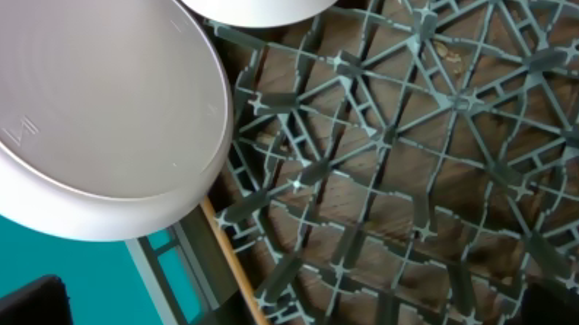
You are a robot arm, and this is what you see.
closest between the spot at (451, 236) and the spot at (146, 230) ... spot at (146, 230)
the rack @ (458, 88) depth (millimetres) ... 317
depth at the spot at (445, 24) (millimetres) ... 311
d(the spot at (146, 230), the rack @ (458, 88)) (millimetres) ... 218
the spot at (445, 112) range from camera (millimetres) ... 322
camera-to-spot at (331, 276) distance (millimetres) ... 352
